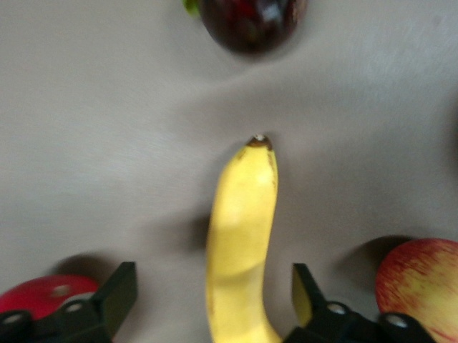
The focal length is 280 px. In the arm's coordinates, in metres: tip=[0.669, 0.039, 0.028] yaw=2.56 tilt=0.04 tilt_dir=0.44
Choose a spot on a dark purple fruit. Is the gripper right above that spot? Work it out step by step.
Dark purple fruit: at (244, 25)
Spot straight below the gripper: (213, 279)
Error right in the image ≈ 0.018 m
Error up in the image ≈ 0.138 m
Image right, in the arm's axes = (cos(yaw), sin(yaw)) = (cos(2.56), sin(2.56)) = (-0.836, 0.549)
Image up, in the arm's axes = (-sin(yaw), cos(yaw)) = (-0.549, -0.836)
Move = error right · image right + error up · image up = 0.018 · (-0.836, 0.549) + 0.138 · (-0.549, -0.836) = (-0.091, -0.105) m
Goal = tip + move = (0.669, 0.039) + (-0.091, -0.105) = (0.578, -0.066) m
Distance to move = √((-0.091)² + (-0.105)²) = 0.139 m
Lined up (within 0.02 m)? 0.139 ≥ 0.02, so no
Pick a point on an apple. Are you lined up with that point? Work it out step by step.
Apple: at (417, 275)
Spot straight below the gripper: (213, 279)
Error right in the image ≈ 0.113 m
Error up in the image ≈ 0.006 m
Image right, in the arm's axes = (cos(yaw), sin(yaw)) = (cos(2.56), sin(2.56)) = (-0.836, 0.549)
Image up, in the arm's axes = (-sin(yaw), cos(yaw)) = (-0.549, -0.836)
Move = error right · image right + error up · image up = 0.113 · (-0.836, 0.549) + 0.006 · (-0.549, -0.836) = (-0.098, 0.057) m
Goal = tip + move = (0.669, 0.039) + (-0.098, 0.057) = (0.571, 0.096) m
Distance to move = √((-0.098)² + 0.057²) = 0.113 m
Lined up (within 0.02 m)? 0.113 ≥ 0.02, so no
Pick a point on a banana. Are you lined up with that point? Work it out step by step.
Banana: at (245, 196)
Spot straight below the gripper: (213, 279)
Error right in the image ≈ 0.018 m
Error up in the image ≈ 0.050 m
Image right, in the arm's axes = (cos(yaw), sin(yaw)) = (cos(2.56), sin(2.56)) = (-0.836, 0.549)
Image up, in the arm's axes = (-sin(yaw), cos(yaw)) = (-0.549, -0.836)
Move = error right · image right + error up · image up = 0.018 · (-0.836, 0.549) + 0.050 · (-0.549, -0.836) = (-0.042, -0.032) m
Goal = tip + move = (0.669, 0.039) + (-0.042, -0.032) = (0.627, 0.007) m
Distance to move = √((-0.042)² + (-0.032)²) = 0.053 m
Lined up (within 0.02 m)? 0.053 ≥ 0.02, so no
